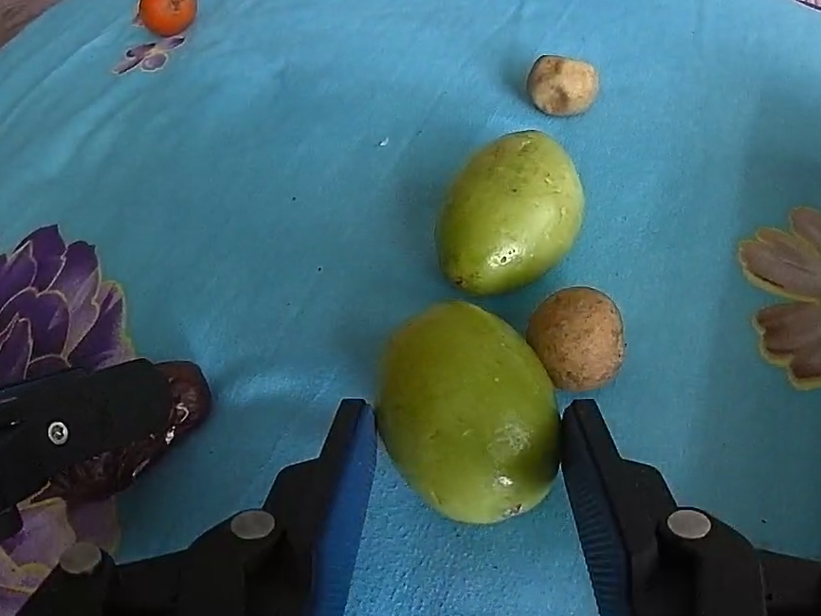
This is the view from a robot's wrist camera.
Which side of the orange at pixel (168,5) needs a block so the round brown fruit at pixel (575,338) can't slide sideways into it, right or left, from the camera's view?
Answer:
right
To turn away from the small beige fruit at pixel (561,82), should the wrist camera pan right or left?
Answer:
left
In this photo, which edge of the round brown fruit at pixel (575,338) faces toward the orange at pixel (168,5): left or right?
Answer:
left
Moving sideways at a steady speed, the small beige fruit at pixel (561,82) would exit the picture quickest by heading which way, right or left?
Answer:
right
